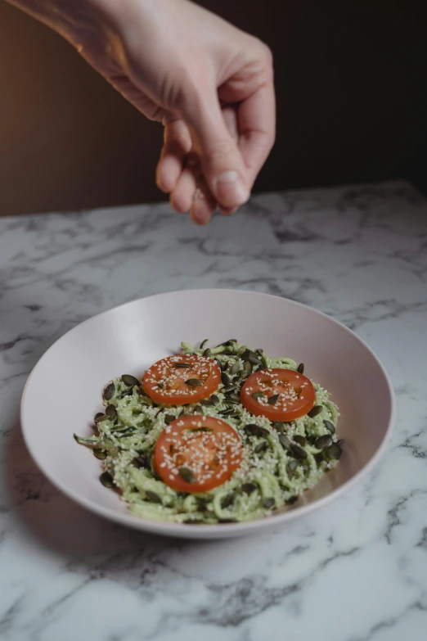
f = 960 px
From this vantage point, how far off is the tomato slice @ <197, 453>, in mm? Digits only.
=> 553
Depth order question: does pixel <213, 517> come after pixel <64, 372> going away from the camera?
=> no
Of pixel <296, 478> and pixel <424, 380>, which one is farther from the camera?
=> pixel <424, 380>
